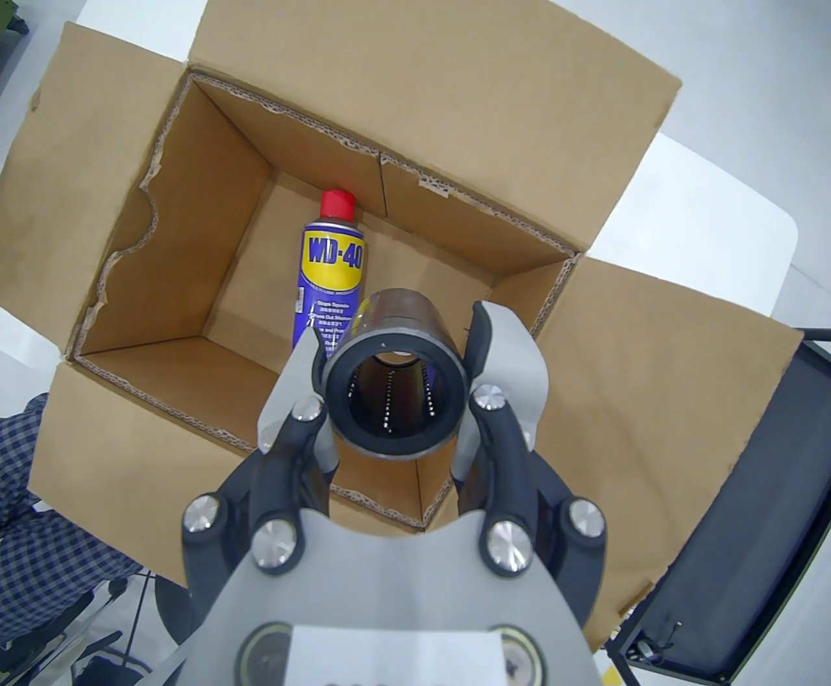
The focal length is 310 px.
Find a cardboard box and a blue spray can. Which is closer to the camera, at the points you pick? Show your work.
Cardboard box: pixel (485, 134), depth ≈ 19.3 cm
Blue spray can: pixel (333, 249), depth ≈ 30.0 cm
Depths: 19.3 < 30.0
Closer to the camera: cardboard box
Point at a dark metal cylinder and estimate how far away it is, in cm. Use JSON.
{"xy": [393, 377], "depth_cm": 14.6}
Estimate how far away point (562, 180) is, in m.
0.196
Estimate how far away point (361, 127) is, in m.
0.198
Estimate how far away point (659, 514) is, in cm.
15.8
